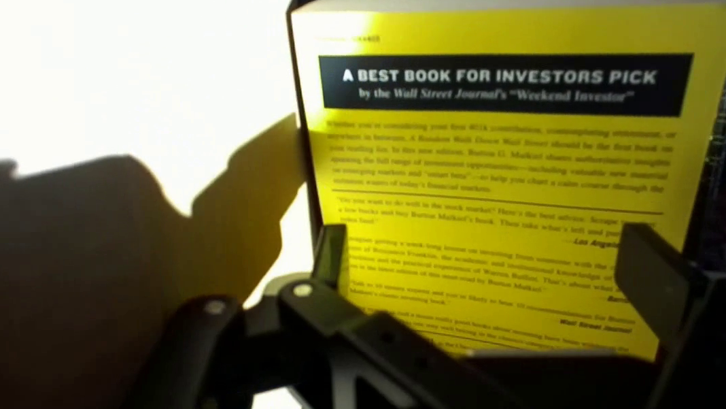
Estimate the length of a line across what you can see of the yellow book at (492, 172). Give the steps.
Actual size ≈ 13.7 cm
Edges: (315, 171), (700, 174)
Apparent size = sqrt((700 - 315)^2 + (174 - 171)^2) = 385 px
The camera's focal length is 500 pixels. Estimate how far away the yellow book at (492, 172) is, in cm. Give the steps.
Depth = focal length * actual size / apparent size = 500 * 13.7 / 385 = 17.8 cm
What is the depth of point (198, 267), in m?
0.13
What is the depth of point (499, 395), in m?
0.07
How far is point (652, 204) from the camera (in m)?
0.17
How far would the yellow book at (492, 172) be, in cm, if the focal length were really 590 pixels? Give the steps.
Depth = focal length * actual size / apparent size = 590 * 13.7 / 385 = 21.0 cm
